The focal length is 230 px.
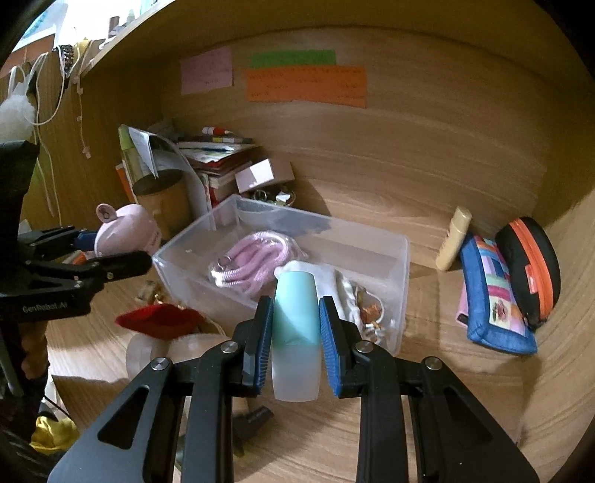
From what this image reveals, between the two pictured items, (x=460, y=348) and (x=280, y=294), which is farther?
(x=460, y=348)

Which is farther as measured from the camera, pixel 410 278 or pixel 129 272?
pixel 410 278

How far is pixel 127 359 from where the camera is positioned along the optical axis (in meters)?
0.141

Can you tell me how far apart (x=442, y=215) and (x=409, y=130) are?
0.143 meters

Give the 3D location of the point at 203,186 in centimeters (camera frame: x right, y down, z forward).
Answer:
(-14.9, -10.0, 34.9)

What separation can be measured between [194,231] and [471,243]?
38.7cm

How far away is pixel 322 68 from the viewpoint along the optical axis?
265 mm

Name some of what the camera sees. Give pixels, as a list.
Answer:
- pink coiled cord (253, 263)
- blue pouch (498, 301)
- clear container (404, 267)

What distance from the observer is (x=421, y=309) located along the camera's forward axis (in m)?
0.256

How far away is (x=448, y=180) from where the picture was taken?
27.9 centimetres

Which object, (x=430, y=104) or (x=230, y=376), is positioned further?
(x=430, y=104)

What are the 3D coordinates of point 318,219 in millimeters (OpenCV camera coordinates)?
(31, -36, 292)

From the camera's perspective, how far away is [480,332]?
0.169 metres

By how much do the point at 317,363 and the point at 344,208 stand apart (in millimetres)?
323

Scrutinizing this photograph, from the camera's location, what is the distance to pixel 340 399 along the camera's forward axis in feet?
0.583

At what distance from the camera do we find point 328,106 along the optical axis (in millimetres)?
300

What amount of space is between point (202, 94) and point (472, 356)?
62.0 centimetres

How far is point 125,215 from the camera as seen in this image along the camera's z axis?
14.3cm
